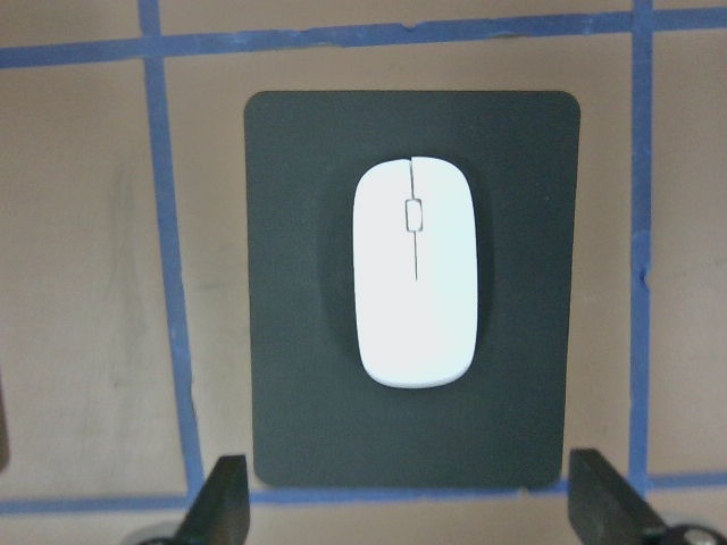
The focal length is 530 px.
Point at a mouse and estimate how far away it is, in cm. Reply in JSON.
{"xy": [415, 233], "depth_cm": 24.9}
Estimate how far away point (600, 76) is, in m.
0.255
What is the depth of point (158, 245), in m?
0.268
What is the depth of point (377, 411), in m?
0.279
